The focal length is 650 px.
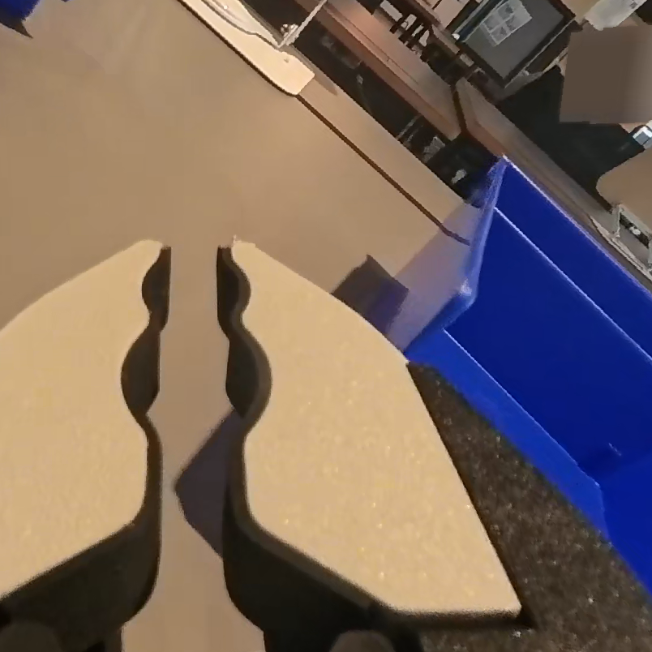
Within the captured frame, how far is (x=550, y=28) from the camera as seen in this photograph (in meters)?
2.406

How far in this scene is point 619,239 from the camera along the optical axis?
6.814 ft

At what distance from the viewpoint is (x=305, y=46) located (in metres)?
1.880

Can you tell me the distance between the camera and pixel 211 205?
34.0cm

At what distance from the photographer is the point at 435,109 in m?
1.796

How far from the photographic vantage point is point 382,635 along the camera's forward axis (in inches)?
2.49

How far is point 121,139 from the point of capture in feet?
1.035

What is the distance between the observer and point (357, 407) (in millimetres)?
87

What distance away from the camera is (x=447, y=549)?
72 millimetres
